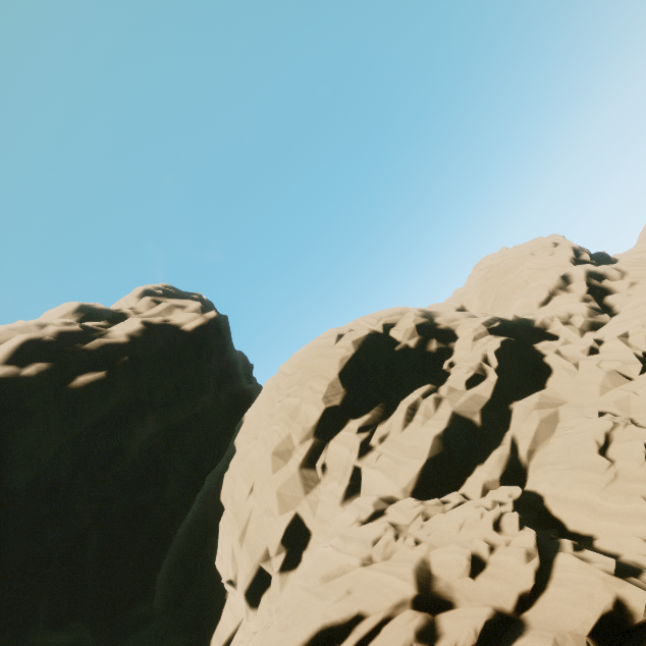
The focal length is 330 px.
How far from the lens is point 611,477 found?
30.5 ft

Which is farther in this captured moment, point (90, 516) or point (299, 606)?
point (90, 516)

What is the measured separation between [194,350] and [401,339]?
64.8 ft

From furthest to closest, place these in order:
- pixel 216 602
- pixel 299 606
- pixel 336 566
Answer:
1. pixel 216 602
2. pixel 336 566
3. pixel 299 606

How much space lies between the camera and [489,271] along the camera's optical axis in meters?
38.4

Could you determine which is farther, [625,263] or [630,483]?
[625,263]

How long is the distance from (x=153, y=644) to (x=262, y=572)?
6415 millimetres

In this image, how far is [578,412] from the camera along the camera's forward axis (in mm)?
13174

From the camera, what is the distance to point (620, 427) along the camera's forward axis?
36.0 feet

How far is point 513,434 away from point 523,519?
17.1 ft

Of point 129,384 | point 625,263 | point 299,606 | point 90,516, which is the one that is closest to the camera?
point 299,606

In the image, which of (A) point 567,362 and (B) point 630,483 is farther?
(A) point 567,362

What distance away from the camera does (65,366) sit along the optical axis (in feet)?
75.3

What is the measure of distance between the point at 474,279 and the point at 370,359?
104ft

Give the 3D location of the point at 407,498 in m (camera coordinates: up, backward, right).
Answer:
(-5.83, -10.74, 2.78)

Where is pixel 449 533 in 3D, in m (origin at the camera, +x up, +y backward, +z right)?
(-5.58, -8.58, 3.35)

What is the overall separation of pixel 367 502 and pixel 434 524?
2170 millimetres

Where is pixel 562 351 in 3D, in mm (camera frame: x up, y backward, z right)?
(-1610, -18260, 13481)

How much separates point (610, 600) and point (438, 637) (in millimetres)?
2995

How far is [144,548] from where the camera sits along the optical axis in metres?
18.7

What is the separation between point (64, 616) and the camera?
15.0 meters

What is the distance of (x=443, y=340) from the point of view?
19.6m

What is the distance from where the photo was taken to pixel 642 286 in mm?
23795
